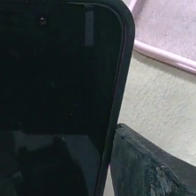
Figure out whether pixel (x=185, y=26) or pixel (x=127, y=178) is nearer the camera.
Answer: pixel (x=127, y=178)
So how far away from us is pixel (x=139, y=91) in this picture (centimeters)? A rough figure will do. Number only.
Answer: 21
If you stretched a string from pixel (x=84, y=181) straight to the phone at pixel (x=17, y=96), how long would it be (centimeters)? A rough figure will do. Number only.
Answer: 4
